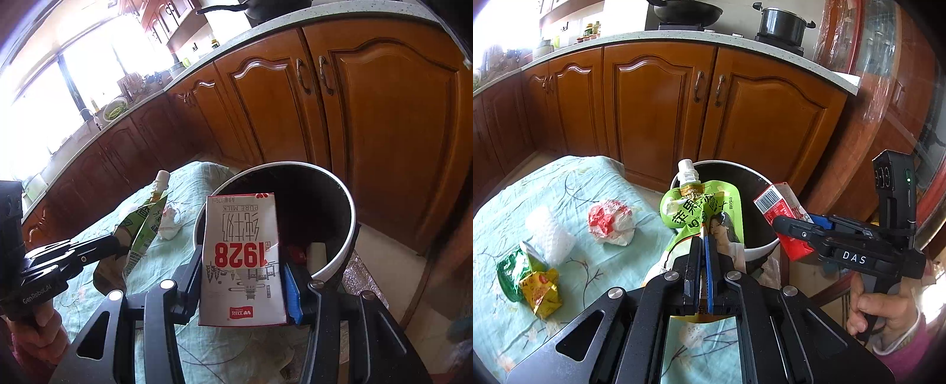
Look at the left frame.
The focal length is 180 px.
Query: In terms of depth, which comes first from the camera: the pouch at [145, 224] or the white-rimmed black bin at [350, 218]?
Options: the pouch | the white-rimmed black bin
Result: the pouch
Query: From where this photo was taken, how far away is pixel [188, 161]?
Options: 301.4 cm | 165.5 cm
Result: 165.5 cm
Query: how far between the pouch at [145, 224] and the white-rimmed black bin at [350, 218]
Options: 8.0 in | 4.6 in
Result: 8.0 in
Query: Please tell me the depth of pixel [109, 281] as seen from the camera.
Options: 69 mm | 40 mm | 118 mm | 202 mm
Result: 118 mm
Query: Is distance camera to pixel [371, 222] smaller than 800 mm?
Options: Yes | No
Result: Yes
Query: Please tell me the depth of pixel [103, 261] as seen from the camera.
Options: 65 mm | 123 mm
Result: 123 mm
